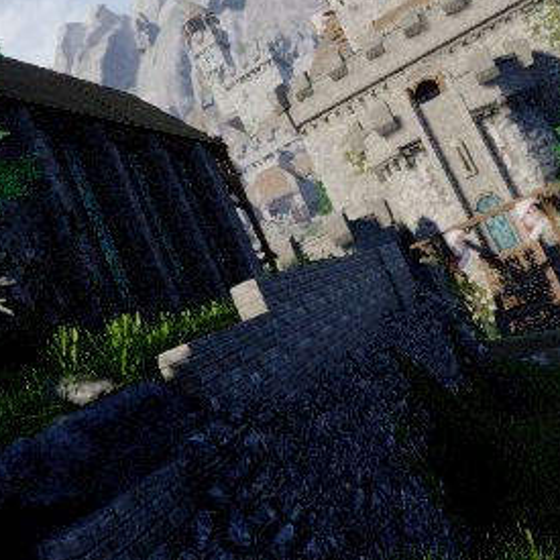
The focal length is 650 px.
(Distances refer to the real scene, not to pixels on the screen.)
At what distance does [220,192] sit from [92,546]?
18.2 meters

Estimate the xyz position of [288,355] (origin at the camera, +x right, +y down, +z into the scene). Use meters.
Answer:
(0.06, 1.22, 10.99)

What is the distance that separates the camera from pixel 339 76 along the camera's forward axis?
50.5m

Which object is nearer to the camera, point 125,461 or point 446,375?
point 125,461

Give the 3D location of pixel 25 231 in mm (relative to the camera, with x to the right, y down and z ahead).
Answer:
(-5450, -1057, 13201)

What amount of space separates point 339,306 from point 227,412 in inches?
265

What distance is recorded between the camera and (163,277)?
55.2 ft

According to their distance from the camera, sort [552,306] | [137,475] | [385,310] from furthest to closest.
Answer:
[552,306] > [385,310] > [137,475]

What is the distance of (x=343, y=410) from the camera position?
1186 cm

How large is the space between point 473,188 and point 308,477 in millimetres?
39572

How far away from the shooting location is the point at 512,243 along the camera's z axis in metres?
45.6

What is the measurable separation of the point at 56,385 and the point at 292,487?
11.1 ft

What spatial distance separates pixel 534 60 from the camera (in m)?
47.0

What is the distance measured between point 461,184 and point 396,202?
19.7ft

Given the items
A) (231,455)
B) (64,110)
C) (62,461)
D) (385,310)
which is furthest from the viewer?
(385,310)

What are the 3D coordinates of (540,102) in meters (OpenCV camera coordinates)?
(16.85, -11.90, 45.72)

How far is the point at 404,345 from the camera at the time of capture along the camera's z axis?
17.9m

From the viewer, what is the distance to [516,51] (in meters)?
45.4

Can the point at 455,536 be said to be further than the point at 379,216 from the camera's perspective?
No

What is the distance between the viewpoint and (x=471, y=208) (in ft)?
151

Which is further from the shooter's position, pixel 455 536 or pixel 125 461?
pixel 455 536

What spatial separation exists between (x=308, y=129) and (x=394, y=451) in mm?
42646

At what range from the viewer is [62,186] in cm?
1430
